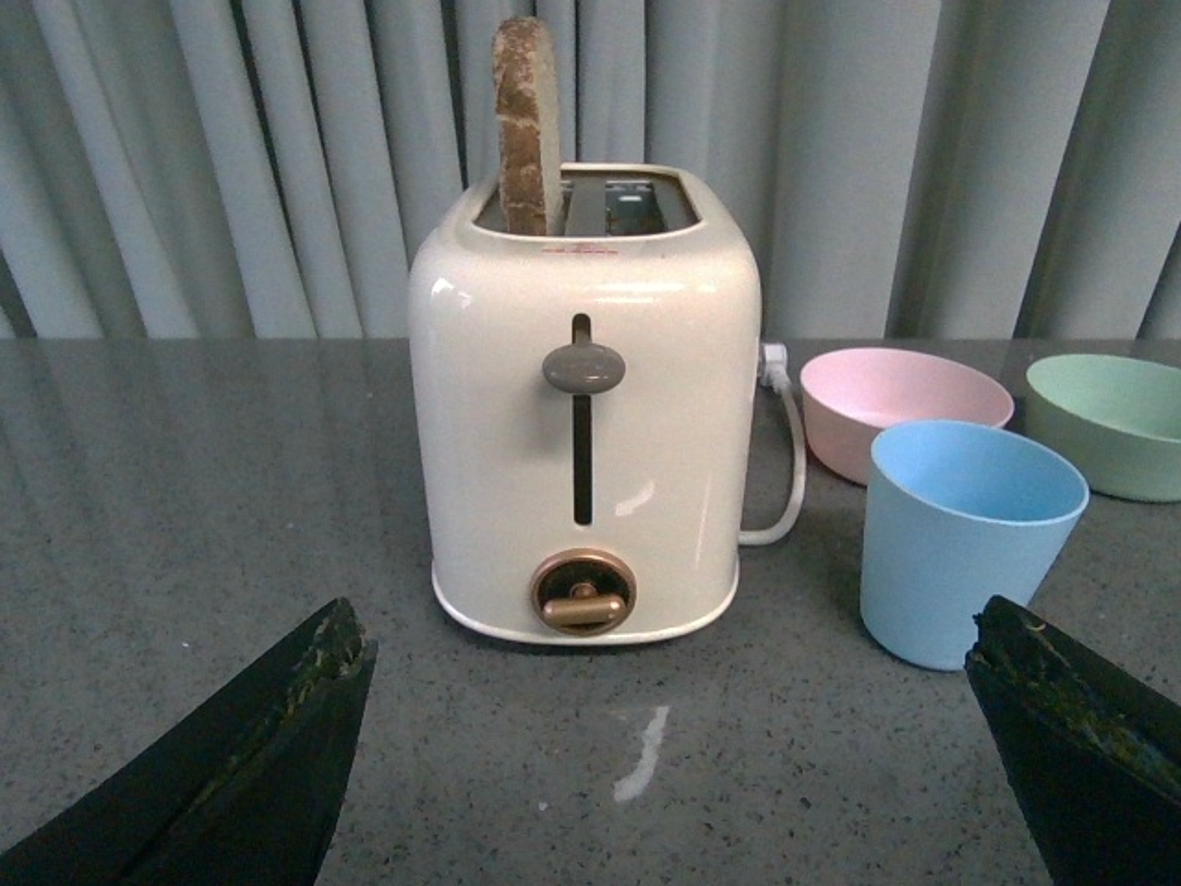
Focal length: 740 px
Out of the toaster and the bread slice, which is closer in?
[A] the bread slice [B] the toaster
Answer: B
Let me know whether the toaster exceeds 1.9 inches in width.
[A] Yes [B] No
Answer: A
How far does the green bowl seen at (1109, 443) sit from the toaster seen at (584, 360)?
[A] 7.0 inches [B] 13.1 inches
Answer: B
